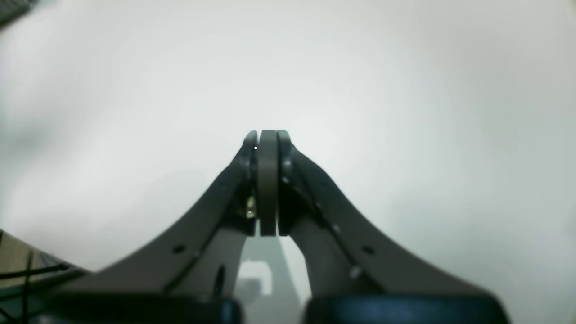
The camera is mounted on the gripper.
- What's the camera's distance to the spot at (191,192)?
- 18 centimetres
- For this image, determine the depth of the spot at (366,173).
- 19 centimetres
- the camera and the spot at (275,284) more than 7 centimetres apart?
- yep
